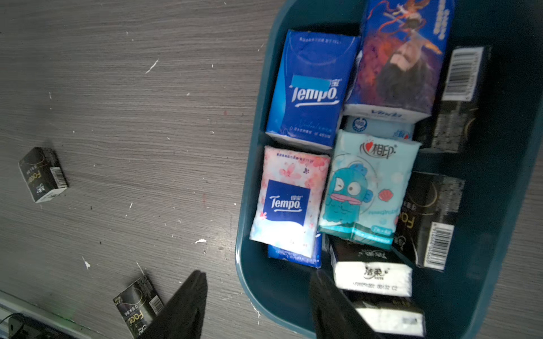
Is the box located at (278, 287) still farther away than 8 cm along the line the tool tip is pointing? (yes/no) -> No.
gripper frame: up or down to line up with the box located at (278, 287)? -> Down.
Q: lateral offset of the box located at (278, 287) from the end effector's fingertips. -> Right 1.4 cm.
